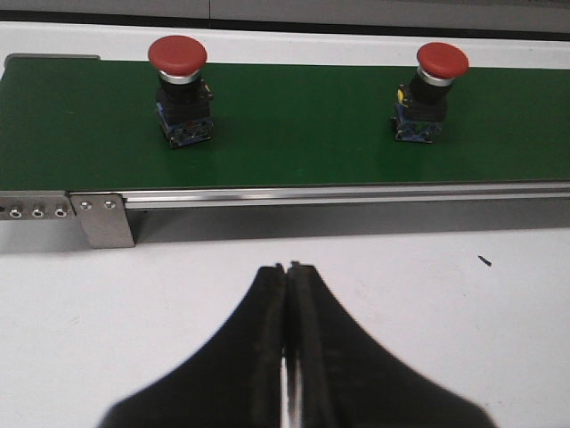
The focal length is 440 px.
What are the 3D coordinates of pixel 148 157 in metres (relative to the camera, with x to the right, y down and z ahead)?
(-0.103, -0.028, 0.328)

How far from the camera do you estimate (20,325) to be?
310 mm

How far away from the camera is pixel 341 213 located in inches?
15.90

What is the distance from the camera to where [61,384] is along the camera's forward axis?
29.0 centimetres

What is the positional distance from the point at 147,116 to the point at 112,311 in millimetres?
153

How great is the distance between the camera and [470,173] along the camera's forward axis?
0.351 m

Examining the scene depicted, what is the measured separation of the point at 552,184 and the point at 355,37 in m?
0.327

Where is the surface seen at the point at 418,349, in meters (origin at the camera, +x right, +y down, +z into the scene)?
(0.100, 0.117, 0.331)

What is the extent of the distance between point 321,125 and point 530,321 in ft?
0.762

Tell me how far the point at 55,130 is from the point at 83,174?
0.173 ft

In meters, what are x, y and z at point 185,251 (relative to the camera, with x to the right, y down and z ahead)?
(-0.083, 0.047, 0.361)

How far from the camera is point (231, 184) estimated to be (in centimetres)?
32.0

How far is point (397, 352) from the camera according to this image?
0.329 m

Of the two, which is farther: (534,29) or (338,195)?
(534,29)

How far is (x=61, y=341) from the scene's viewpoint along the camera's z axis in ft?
1.005

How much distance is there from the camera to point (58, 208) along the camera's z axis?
11.86 inches

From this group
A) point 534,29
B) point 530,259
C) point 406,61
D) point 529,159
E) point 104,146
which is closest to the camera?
point 104,146

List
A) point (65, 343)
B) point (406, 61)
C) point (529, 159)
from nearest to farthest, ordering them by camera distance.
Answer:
point (65, 343)
point (529, 159)
point (406, 61)

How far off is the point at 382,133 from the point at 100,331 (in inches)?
10.53

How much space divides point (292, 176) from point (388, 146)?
9.0cm

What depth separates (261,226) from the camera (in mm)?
385

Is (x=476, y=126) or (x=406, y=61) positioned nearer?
(x=476, y=126)

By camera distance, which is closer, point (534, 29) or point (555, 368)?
point (555, 368)
